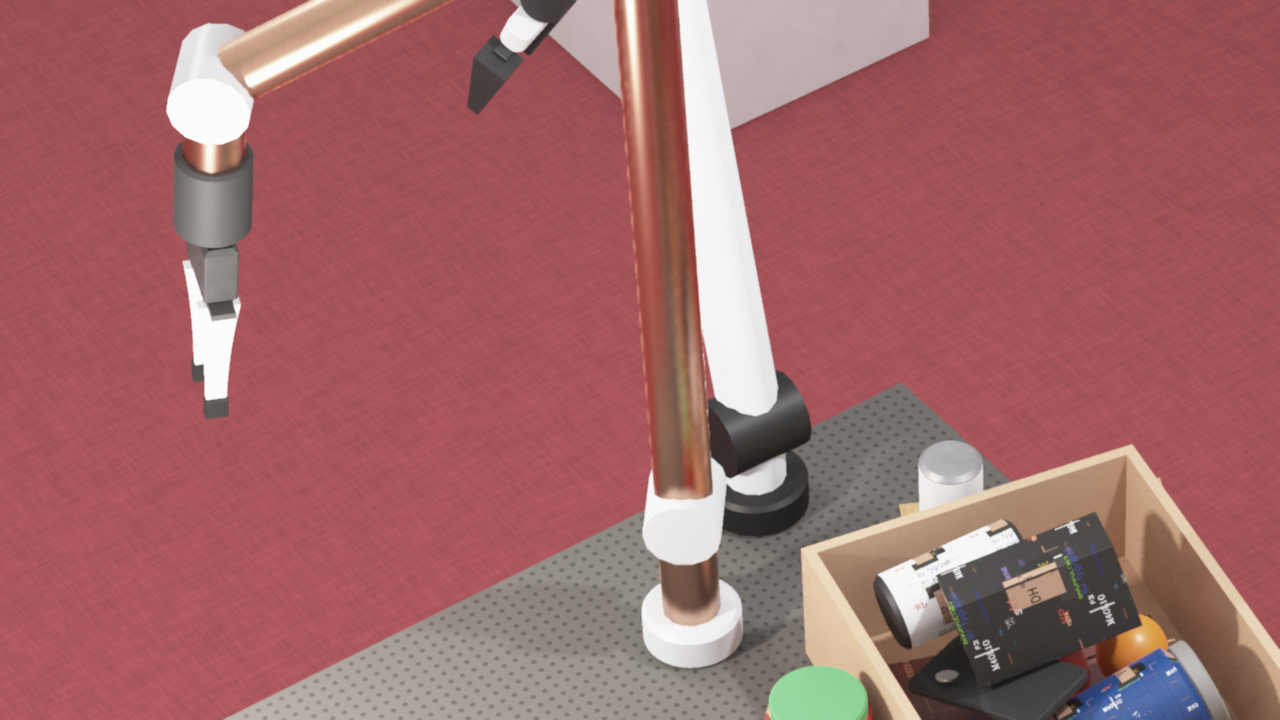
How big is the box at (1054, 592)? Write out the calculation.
Real size ≈ 13.8 cm
Opposite edges: (958, 631), (1120, 567)
Size in pixels = √((1120 − 958)² + (631 − 567)²) = 174 px
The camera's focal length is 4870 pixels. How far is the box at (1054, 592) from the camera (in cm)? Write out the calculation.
Depth = focal length × real size ÷ size in pixels = 4870 × 13.8 ÷ 174 = 386.2 cm
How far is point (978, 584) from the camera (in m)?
3.884
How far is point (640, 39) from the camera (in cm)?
364.8
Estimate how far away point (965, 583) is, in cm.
389.4
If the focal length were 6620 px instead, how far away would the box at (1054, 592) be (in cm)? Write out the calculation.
Depth = focal length × real size ÷ size in pixels = 6620 × 13.8 ÷ 174 = 525.0 cm
